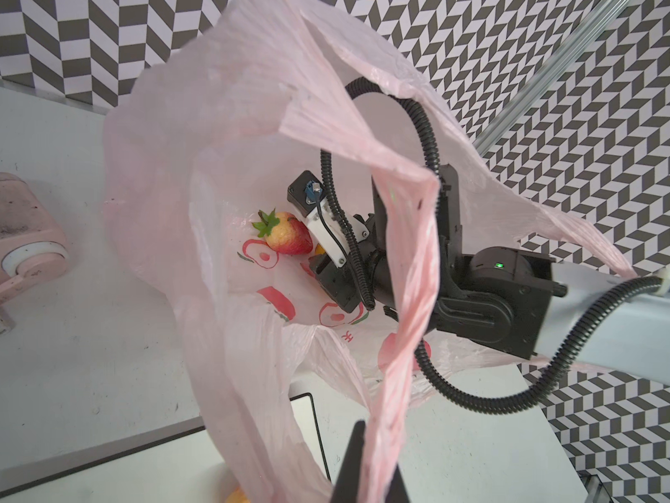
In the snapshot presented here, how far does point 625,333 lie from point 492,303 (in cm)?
7.9

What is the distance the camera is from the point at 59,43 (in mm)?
349

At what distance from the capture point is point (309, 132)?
0.09 m

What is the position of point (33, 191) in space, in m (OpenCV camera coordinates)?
(-0.290, -0.053, 0.302)

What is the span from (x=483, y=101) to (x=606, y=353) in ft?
1.98

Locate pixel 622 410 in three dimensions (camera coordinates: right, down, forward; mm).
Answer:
(569, 291, 487)

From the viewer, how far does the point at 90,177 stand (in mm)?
341

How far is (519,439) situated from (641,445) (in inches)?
10.13

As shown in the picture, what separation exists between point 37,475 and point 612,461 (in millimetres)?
854

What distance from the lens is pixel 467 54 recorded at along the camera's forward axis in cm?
52.1

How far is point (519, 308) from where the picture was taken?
0.19 meters

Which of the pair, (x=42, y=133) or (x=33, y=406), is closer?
(x=33, y=406)

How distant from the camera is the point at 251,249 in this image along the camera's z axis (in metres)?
0.36

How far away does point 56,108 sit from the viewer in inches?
14.33

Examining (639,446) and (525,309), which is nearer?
(525,309)

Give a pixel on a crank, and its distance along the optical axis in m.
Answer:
[41,268], 0.239 m

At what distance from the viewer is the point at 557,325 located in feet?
0.60

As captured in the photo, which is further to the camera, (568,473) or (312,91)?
(568,473)
